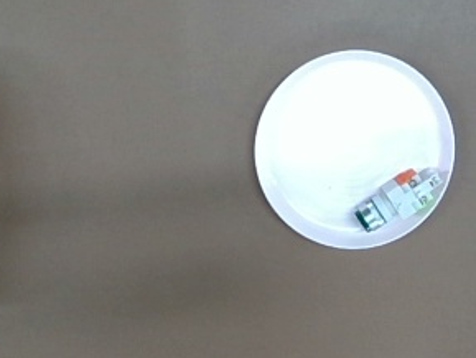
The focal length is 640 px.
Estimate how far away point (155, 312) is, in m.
0.641
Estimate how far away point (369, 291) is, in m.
0.629
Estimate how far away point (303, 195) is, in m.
0.611
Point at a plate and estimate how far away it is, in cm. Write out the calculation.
Pixel: (330, 139)
Edge pixels: (254, 150), (455, 150)
Apparent size = 455 − 254 = 201 px
Real size ≈ 18.7 cm
Distance = focal length × real size / apparent size = 640 × 18.7 / 201 = 59.5 cm
